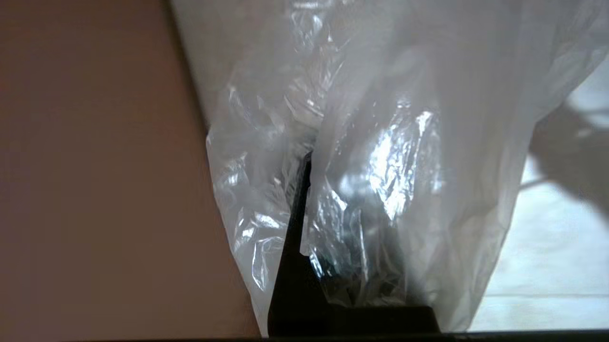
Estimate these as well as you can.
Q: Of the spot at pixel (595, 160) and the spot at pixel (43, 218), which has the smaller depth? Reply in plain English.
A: The spot at pixel (595, 160).
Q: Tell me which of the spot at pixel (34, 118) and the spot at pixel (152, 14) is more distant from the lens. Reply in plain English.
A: The spot at pixel (152, 14), by depth.
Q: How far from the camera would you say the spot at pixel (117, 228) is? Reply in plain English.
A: Maybe 76.7 cm.
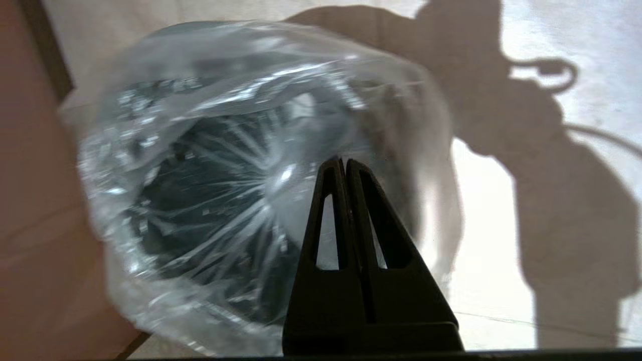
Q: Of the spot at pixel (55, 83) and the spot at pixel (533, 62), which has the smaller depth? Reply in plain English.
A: The spot at pixel (533, 62).
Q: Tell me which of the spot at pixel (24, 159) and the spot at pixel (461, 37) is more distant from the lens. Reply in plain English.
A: The spot at pixel (24, 159), by depth.
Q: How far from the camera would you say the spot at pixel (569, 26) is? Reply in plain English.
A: Maybe 33.9 cm.
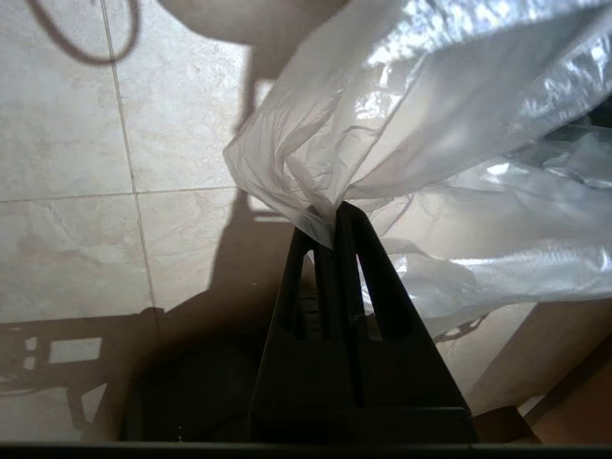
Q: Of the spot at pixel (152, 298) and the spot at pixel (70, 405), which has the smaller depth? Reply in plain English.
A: The spot at pixel (152, 298).
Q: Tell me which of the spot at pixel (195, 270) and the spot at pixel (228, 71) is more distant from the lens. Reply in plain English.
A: The spot at pixel (195, 270), by depth.
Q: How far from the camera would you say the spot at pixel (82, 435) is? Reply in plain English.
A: Maybe 74.2 cm.
